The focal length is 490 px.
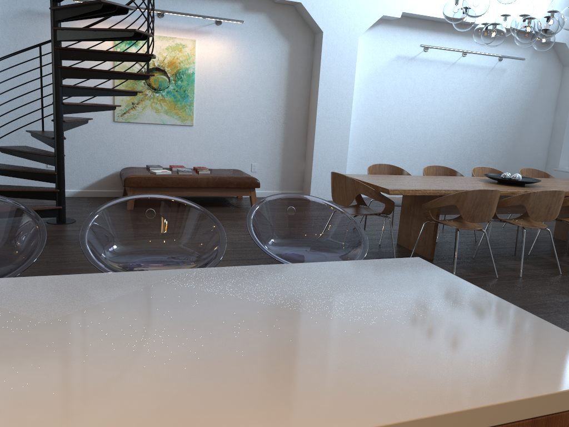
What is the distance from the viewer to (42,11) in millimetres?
6254

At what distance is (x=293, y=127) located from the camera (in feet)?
25.5

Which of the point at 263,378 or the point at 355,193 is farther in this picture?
the point at 355,193

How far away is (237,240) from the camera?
5223 mm

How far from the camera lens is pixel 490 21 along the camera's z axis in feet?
27.1

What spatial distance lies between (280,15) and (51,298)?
680 centimetres

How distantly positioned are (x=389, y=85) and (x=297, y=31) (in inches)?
71.8

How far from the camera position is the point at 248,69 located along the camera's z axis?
732 centimetres

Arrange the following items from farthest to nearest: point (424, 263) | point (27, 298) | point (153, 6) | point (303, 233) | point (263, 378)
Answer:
point (153, 6) → point (303, 233) → point (424, 263) → point (27, 298) → point (263, 378)

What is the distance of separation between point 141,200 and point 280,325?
101 centimetres

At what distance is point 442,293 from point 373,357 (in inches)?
21.3

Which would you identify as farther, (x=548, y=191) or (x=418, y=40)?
(x=418, y=40)

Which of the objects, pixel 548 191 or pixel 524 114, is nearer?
pixel 548 191

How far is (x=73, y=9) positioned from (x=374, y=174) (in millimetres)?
3635

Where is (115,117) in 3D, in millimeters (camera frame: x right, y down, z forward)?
(-2341, -1326, 6816)

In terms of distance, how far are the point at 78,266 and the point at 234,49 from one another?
430 cm

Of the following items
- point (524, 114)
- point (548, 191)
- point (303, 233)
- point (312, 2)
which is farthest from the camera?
point (524, 114)

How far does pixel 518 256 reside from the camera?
536 cm

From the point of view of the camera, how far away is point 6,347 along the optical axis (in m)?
1.05

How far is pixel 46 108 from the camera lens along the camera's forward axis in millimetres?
6507

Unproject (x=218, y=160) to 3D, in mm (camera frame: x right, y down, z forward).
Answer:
(-998, -796, 7470)

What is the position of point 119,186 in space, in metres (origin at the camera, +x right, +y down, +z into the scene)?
(-2.36, -0.39, 7.05)

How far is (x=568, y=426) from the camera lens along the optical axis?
1065 millimetres
